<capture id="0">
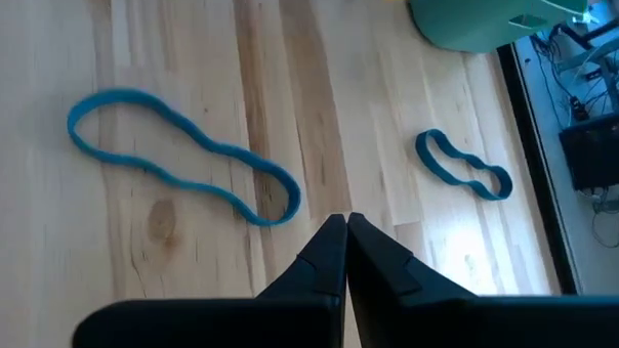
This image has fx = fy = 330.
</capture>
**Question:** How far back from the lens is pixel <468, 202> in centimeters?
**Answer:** The estimated depth of pixel <468, 202> from the camera is 37.5cm.

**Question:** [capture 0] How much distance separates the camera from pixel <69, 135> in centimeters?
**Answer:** The estimated depth of pixel <69, 135> from the camera is 20.0cm.

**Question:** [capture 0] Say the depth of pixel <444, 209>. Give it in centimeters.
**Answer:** From the look of it, pixel <444, 209> is 35.2cm from the camera.

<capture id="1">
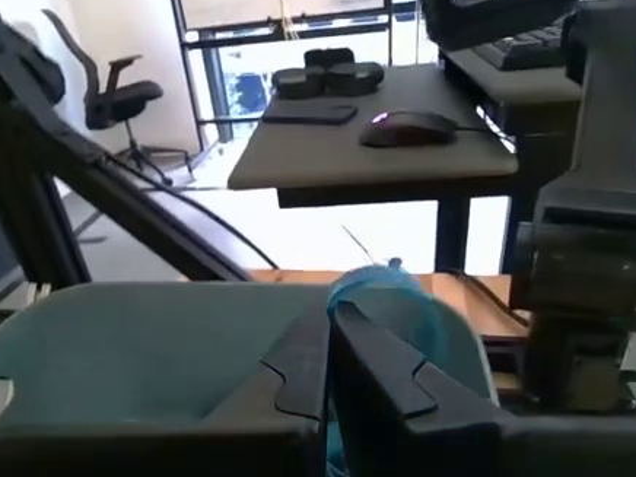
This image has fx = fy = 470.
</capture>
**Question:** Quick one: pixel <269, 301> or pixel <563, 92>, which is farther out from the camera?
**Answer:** Of pixel <563, 92> and pixel <269, 301>, the one sitting further away is pixel <563, 92>.

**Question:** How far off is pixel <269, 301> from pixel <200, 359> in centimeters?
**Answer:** The segment joining pixel <200, 359> and pixel <269, 301> has a length of 7.1cm.

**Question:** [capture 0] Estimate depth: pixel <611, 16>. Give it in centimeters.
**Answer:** From the lens, pixel <611, 16> is about 275.1cm away.

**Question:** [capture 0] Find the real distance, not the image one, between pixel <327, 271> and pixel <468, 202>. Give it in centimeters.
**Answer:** The straight-line distance between pixel <327, 271> and pixel <468, 202> is 35.7cm.

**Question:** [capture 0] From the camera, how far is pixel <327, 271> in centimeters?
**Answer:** The distance between the lens and pixel <327, 271> is 6.6cm.

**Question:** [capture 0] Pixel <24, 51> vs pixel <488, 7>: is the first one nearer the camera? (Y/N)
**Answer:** Y

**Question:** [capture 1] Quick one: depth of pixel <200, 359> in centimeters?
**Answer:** Relative to the camera, pixel <200, 359> sits at a depth of 31.5cm.

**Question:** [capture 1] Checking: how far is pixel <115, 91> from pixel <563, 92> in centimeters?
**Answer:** Pixel <115, 91> and pixel <563, 92> sit about 275.8cm from each other.

